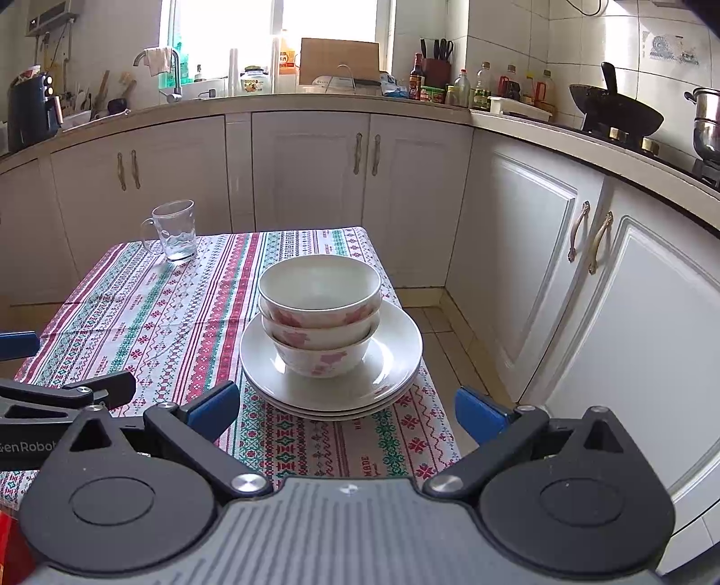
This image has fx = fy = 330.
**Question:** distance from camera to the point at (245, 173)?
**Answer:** about 103.0 centimetres

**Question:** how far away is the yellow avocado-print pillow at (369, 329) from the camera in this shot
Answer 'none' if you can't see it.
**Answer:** none

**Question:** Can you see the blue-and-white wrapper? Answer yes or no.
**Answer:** no

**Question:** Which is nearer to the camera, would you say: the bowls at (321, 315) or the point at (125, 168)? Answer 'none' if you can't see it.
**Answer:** the bowls at (321, 315)

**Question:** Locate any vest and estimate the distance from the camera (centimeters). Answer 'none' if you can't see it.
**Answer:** none

